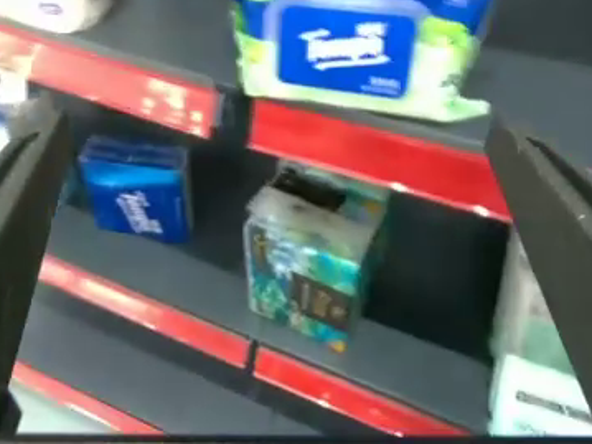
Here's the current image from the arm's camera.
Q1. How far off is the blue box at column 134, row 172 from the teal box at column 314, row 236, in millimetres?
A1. 280 mm

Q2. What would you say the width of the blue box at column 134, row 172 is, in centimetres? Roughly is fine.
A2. 15 cm

